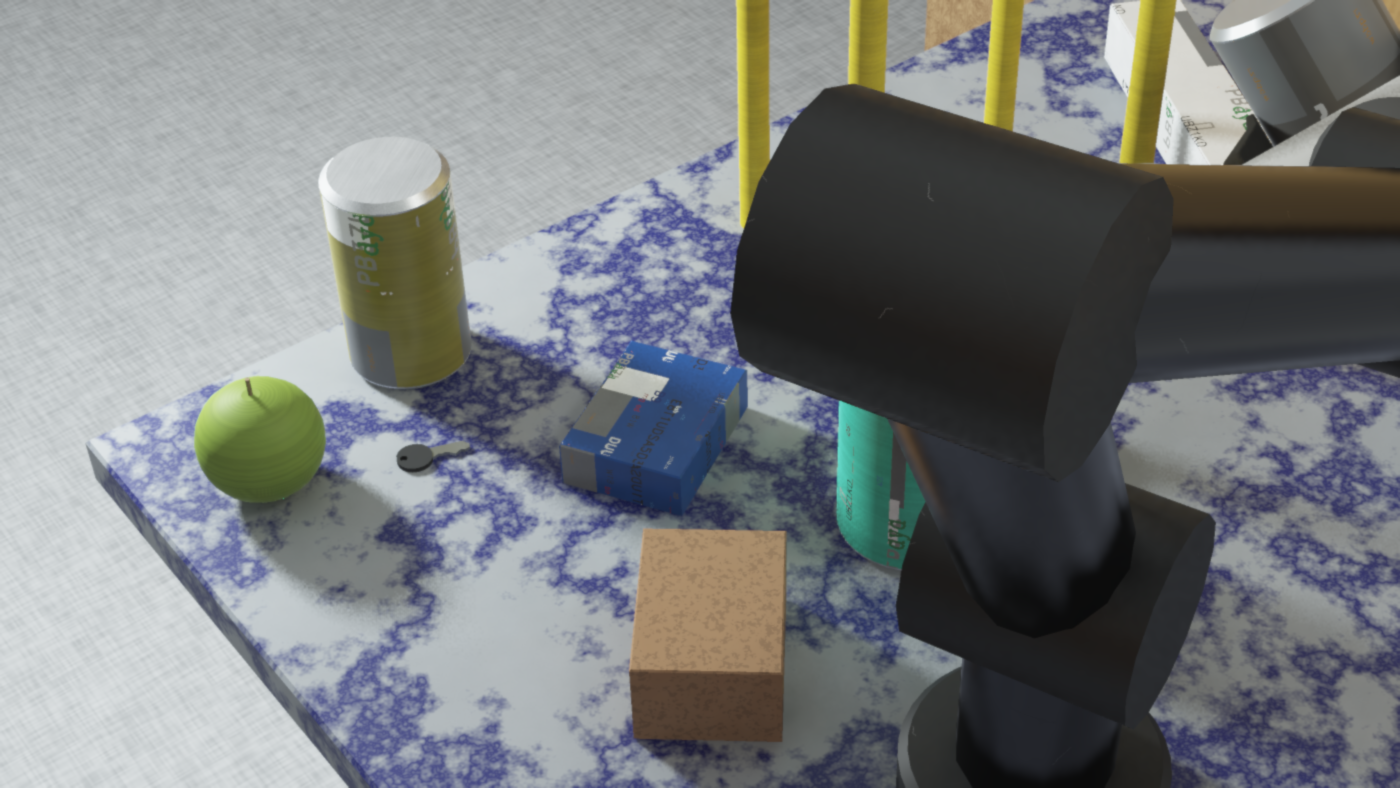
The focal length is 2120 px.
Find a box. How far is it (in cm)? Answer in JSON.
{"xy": [709, 636], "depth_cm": 92.5}
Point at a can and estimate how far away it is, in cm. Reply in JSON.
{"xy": [397, 261], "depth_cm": 106.4}
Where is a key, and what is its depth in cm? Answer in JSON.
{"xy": [426, 455], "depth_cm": 108.2}
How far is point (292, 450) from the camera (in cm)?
103.0
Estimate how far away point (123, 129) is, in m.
2.600
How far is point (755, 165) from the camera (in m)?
1.191
